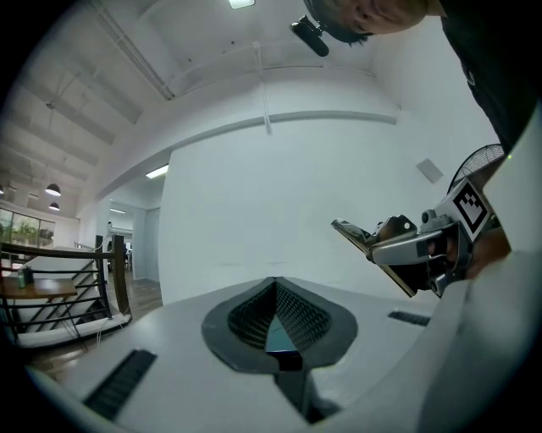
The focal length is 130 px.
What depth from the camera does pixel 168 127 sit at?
1159 mm

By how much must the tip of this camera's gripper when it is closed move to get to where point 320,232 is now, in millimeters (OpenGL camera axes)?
(286, -54, -626)

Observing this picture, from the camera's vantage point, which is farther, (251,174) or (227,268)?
(251,174)

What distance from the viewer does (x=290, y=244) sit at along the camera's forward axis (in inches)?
29.29

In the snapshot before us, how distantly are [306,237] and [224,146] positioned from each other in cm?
96.4

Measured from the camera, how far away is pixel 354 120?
0.872 meters

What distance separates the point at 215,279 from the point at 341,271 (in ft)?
2.624

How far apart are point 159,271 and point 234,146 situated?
1.244m

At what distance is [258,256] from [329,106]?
53.19 inches

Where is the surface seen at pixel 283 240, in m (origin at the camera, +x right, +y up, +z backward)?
(0.070, -0.153, -0.755)

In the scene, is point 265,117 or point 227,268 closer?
point 227,268

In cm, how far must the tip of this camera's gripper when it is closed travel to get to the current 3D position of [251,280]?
72.4

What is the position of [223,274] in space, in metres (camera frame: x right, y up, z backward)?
(-0.314, -0.387, -0.761)

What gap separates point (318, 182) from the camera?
802mm

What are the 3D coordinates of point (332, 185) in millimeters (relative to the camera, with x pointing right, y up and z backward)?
(401, 195, -786)

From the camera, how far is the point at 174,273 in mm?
813

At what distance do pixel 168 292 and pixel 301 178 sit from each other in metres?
1.372

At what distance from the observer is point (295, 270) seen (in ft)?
2.322

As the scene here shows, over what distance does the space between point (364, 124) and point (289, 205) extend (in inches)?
40.93

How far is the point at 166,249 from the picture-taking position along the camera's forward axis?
2.841 ft

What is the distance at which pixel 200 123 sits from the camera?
1.036 metres

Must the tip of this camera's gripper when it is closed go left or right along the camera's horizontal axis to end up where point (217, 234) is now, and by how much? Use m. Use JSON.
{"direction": "left", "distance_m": 0.374}

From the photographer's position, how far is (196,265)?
80.0 centimetres

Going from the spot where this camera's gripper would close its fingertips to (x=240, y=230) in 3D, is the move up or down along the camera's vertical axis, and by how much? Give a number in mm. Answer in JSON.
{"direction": "down", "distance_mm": 46}
